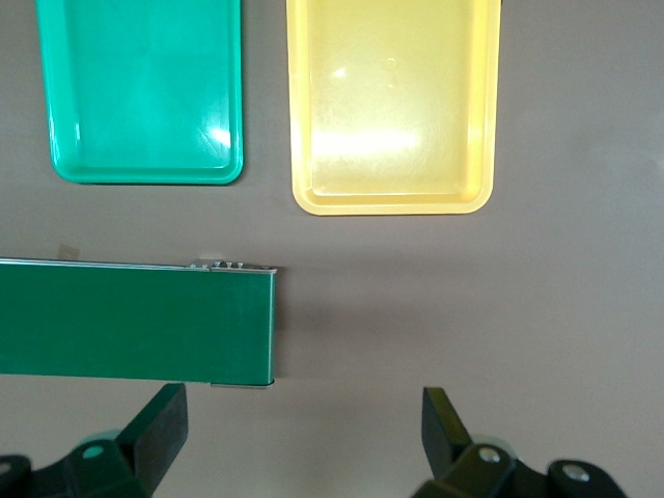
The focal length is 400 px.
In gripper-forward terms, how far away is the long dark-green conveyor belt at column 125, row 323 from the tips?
13.5in
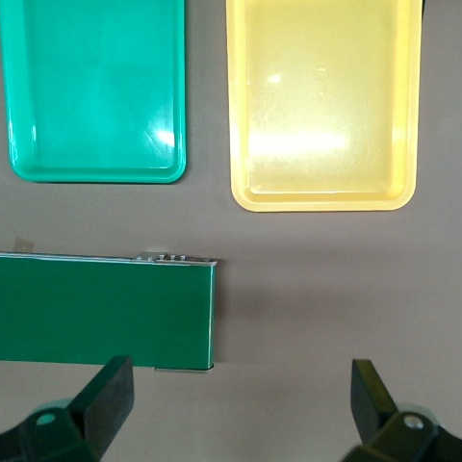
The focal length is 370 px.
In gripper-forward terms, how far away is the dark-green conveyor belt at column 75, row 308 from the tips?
13.4in
